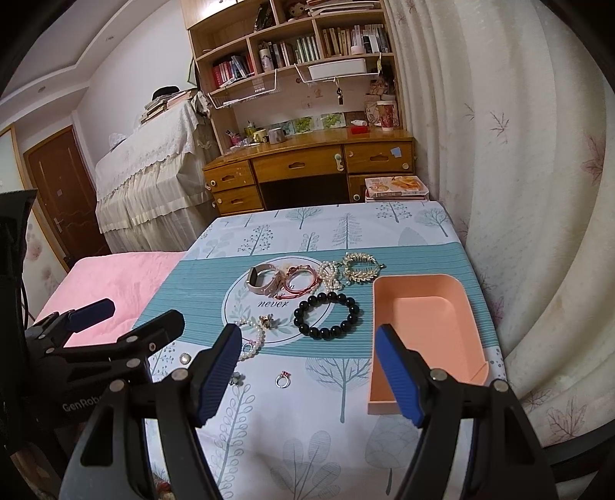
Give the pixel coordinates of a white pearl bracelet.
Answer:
(252, 339)

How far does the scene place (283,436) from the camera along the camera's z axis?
0.21m

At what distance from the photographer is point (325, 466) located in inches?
7.03

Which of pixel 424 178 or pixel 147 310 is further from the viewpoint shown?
pixel 424 178

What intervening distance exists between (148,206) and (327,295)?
5.271 ft

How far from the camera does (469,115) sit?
0.39 m

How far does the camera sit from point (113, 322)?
2.029 ft

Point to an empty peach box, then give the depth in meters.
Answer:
(427,327), 0.281 meters

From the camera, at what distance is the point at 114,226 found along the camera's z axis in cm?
159.1

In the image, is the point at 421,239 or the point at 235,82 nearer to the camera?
the point at 421,239

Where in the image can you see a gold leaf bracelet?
(361, 268)

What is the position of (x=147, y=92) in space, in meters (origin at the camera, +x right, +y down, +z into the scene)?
(-1.279, -1.368, 1.150)

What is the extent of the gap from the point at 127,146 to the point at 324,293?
2060 millimetres

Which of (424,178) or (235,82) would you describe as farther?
(235,82)

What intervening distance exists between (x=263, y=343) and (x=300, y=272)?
0.496ft

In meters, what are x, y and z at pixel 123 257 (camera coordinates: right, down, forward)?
(-0.995, -0.039, 0.981)

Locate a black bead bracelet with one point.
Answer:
(327,316)

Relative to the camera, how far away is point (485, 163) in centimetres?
32.2

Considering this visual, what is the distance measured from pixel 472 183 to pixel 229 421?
2.366ft

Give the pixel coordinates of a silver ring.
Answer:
(283, 380)

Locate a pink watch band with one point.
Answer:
[263,284]

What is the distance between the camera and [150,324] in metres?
0.11

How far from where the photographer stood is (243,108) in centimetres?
139.6
